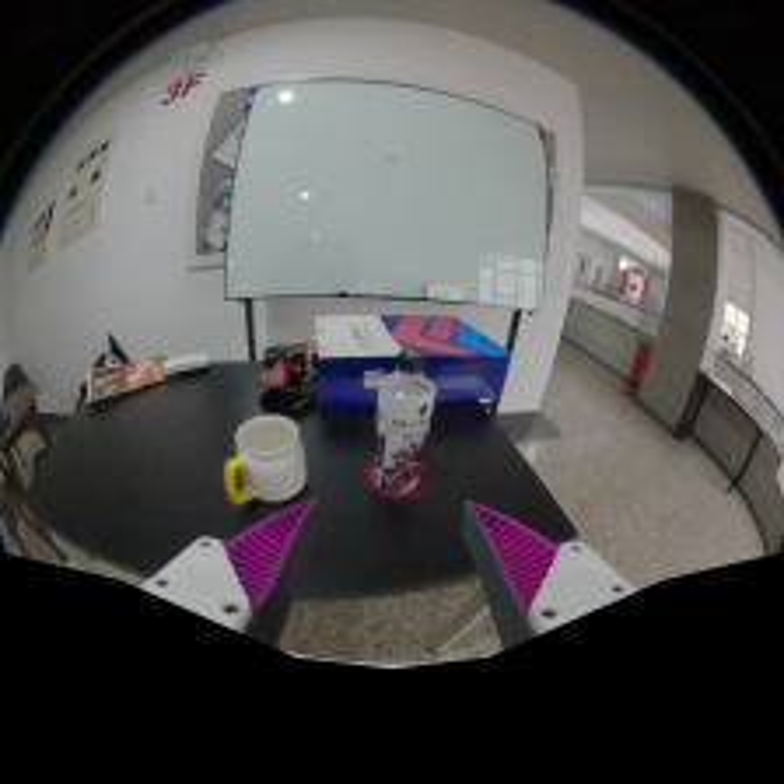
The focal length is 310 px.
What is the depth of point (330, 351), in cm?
61.5
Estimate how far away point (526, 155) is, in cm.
87.9
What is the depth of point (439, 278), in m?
1.03
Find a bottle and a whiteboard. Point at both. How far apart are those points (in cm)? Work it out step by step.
Bottle: pixel (407, 397), depth: about 33.2 cm
Whiteboard: pixel (372, 190), depth: about 86.3 cm
Offset across the image: about 68.0 cm
Depth offset = 86.3 - 33.2 = 53.1 cm
Distance = sqrt(offset across the image^2 + depth offset^2) = sqrt(68.0^2 + 53.1^2) = 86.3 cm
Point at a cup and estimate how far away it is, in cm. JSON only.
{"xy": [271, 456], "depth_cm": 32.7}
